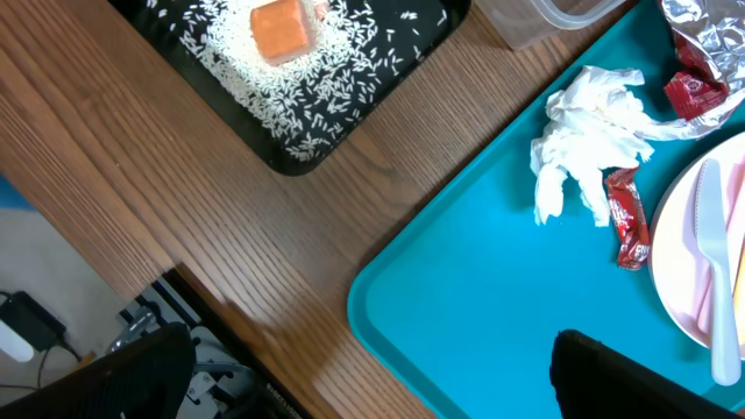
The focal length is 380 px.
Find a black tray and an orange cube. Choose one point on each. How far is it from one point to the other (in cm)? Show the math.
Black tray: at (154, 27), depth ≈ 29.8 cm
Orange cube: at (281, 25), depth ≈ 26.8 cm
Offset in the image plane ≈ 10.9 cm
Depth offset = 29.8 - 26.8 = 3.0 cm
Straight-line distance = sqrt(offset in the image plane^2 + depth offset^2) = sqrt(10.9^2 + 3.0^2) = 11.3 cm
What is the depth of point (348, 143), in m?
0.308
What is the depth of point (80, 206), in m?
0.327
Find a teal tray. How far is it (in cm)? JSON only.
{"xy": [482, 281], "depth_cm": 31.7}
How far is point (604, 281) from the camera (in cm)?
31.1
